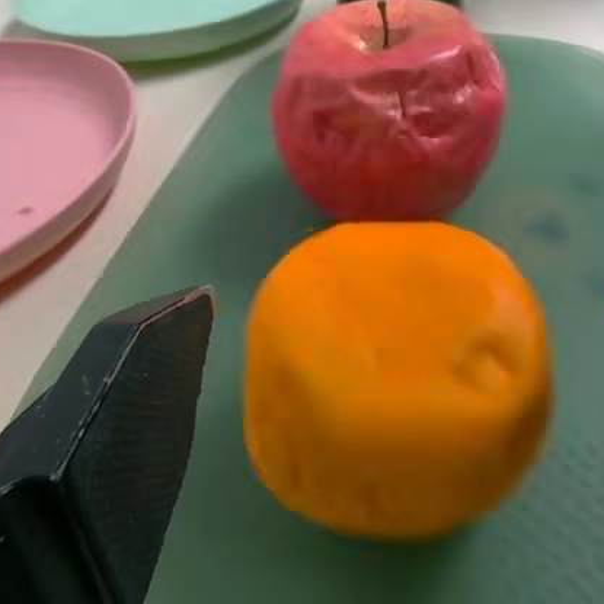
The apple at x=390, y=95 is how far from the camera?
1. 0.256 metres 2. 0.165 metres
2.
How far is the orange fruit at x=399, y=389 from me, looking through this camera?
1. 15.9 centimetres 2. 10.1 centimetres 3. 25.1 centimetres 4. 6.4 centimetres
2.
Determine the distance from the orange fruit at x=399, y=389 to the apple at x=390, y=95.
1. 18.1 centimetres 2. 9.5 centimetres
2.
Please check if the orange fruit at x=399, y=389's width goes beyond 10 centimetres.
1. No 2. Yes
1.
